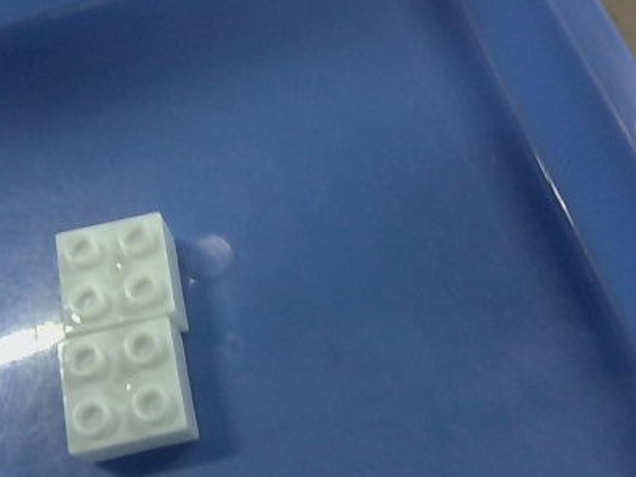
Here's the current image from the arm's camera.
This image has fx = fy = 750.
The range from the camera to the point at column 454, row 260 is 23.0 centimetres.
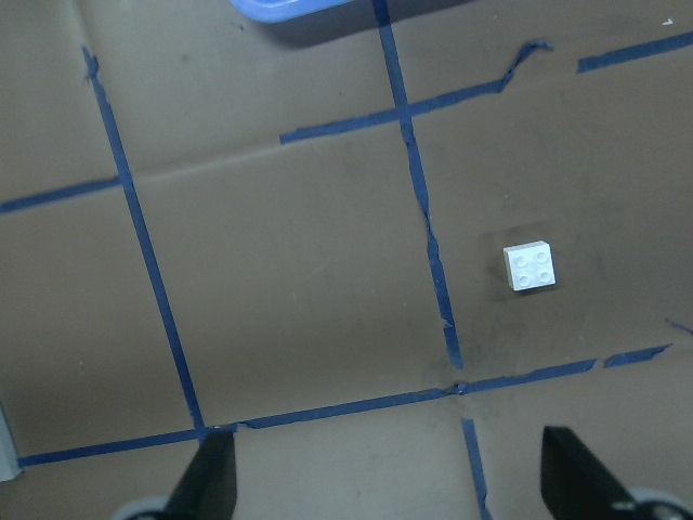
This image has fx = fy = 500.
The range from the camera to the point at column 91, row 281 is 44.8 centimetres.
